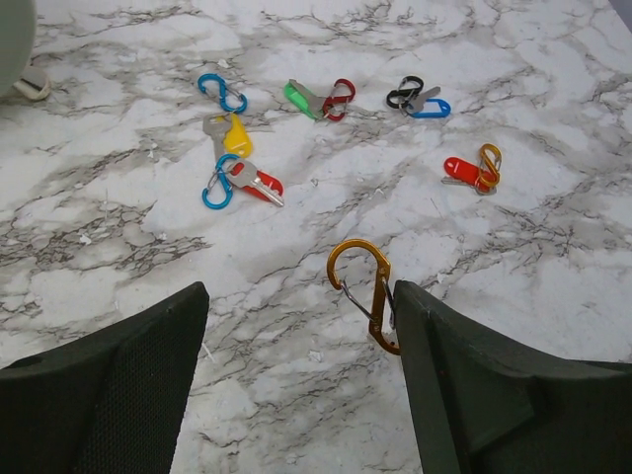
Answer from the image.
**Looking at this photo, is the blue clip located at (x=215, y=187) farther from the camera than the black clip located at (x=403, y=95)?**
No.

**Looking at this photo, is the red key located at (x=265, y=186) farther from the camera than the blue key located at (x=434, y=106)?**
No.

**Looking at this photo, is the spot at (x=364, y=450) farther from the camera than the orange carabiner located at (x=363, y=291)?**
No.

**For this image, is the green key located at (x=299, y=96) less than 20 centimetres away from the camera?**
No.

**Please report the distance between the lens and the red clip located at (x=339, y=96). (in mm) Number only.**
366

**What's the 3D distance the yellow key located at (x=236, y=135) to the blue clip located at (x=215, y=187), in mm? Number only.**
52

